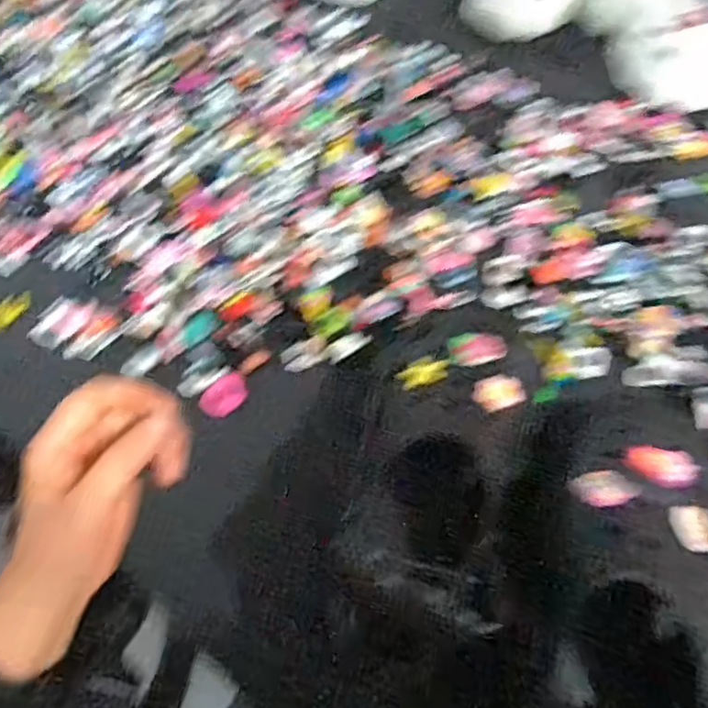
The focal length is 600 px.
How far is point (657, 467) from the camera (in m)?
0.370
